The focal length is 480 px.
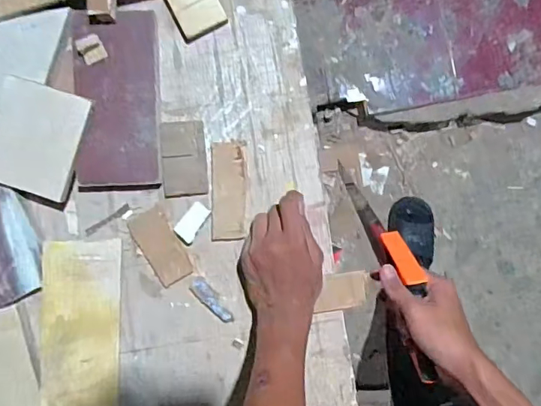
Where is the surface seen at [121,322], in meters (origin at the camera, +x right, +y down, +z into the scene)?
(-0.172, 0.137, 0.564)

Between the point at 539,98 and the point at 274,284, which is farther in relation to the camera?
the point at 539,98

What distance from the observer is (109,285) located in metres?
0.552

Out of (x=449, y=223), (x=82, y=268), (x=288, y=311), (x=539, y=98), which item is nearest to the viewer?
(x=288, y=311)

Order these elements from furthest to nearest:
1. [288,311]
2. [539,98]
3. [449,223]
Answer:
[449,223], [539,98], [288,311]

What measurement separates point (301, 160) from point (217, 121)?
10.6cm

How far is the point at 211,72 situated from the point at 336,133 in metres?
0.714

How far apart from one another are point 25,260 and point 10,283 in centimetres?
3.0

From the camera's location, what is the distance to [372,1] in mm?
1108

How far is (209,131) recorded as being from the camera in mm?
548

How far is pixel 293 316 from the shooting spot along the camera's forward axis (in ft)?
1.579

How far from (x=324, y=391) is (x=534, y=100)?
3.058 feet

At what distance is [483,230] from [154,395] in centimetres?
97.5

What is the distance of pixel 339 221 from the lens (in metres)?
1.246

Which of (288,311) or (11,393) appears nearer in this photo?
(288,311)

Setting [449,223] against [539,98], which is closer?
[539,98]

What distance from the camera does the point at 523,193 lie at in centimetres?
122.7

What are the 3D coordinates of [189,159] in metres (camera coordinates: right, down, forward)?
(-0.092, -0.050, 0.547)

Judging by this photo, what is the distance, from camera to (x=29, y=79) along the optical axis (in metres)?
0.529

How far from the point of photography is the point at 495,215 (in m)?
1.235

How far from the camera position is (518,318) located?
1233 millimetres

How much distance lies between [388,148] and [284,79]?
746 millimetres

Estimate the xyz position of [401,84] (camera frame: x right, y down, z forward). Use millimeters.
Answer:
(318, -287, 1127)
